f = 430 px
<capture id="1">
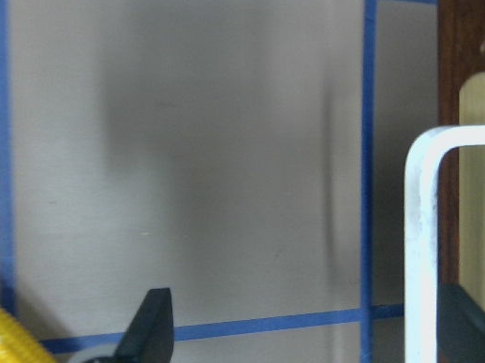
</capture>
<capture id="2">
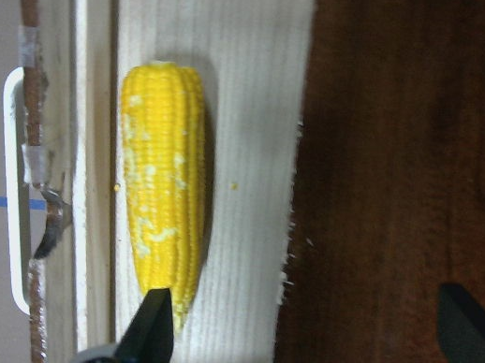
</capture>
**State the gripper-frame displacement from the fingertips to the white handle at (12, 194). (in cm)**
left: 17.6 centimeters, up: 1.0 centimeters, forward: 11.7 centimeters

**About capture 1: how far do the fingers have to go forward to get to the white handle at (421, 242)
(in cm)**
2.9 centimeters

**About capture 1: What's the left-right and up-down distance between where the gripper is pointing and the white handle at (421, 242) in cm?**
right: 5.4 centimeters, up: 1.0 centimeters

